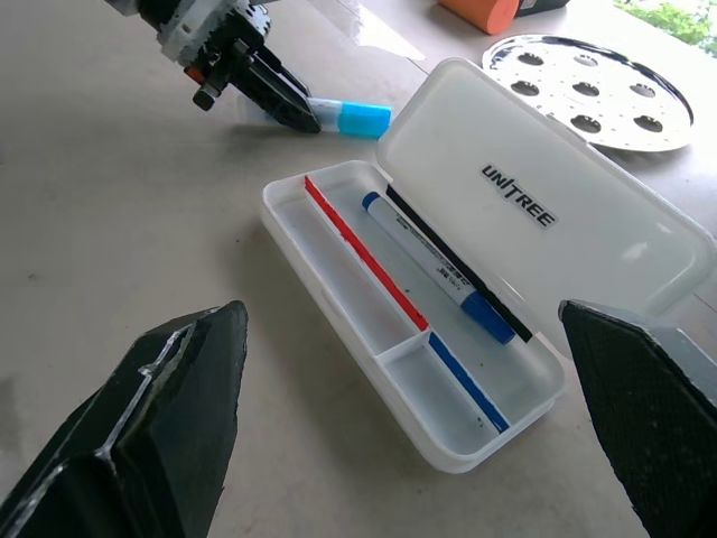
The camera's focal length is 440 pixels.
[request] Point <476, 181> nearer to the lens than point <170, 119>? Return a boolean.
[reply] true
[request] Say which is nearer to the lens: point <530, 424> or the dark blue cap.
[reply] point <530, 424>
[request] Do you see a slim blue pen anywhere? Return a boolean.
[reply] true
[request] Distance from camera: which is greater, point <623, 138> or point <532, 221>?
[reply] point <623, 138>
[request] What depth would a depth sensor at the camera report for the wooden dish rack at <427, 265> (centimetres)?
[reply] I don't see any wooden dish rack in this image.
